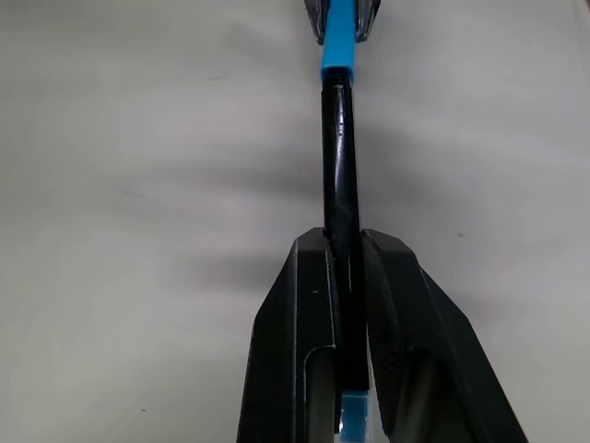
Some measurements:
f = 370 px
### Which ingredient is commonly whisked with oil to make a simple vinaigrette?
Vinegar.

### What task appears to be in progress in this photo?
Two grippers appear to be holding a pen-like object at once, possibly to pass it across or to remove its cap.

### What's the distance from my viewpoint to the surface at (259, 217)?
approximately 16.8 cm

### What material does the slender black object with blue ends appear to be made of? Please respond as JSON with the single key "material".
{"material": "plastic"}

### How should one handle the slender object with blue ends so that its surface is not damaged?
Grip it gently but securely.

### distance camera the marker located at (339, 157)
approximately 9.8 cm

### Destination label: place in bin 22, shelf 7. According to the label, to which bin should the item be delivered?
The item should be delivered to bin 22.

